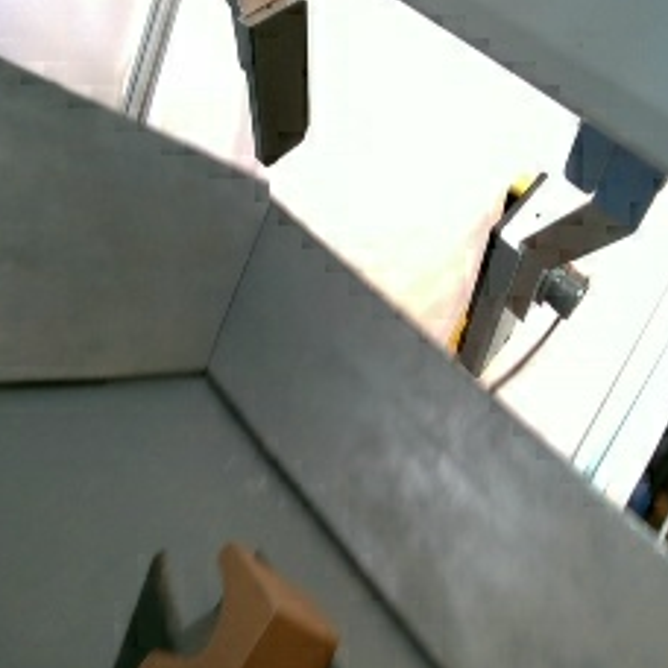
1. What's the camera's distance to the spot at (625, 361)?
Maybe 51.4 cm.
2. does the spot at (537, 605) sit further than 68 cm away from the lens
No
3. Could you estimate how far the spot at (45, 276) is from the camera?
Roughly 39.2 cm from the viewpoint.
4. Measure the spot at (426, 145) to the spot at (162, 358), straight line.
Estimated: 40.6 cm.
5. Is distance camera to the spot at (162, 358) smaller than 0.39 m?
No
